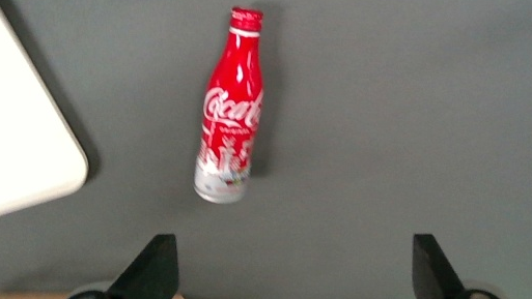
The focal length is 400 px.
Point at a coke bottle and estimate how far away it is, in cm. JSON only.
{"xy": [230, 111], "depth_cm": 34.9}
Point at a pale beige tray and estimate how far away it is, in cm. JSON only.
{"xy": [20, 126], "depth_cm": 39.0}
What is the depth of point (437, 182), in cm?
45.5
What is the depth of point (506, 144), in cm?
44.5
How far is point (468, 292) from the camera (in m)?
0.099
